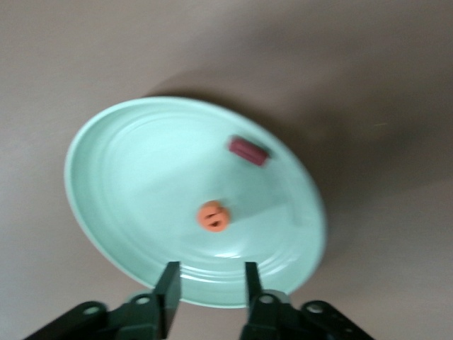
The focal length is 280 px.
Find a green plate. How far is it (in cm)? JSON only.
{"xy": [106, 212], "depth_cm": 23.0}
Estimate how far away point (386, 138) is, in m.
0.163
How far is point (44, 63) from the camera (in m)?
0.188
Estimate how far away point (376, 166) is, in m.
0.173
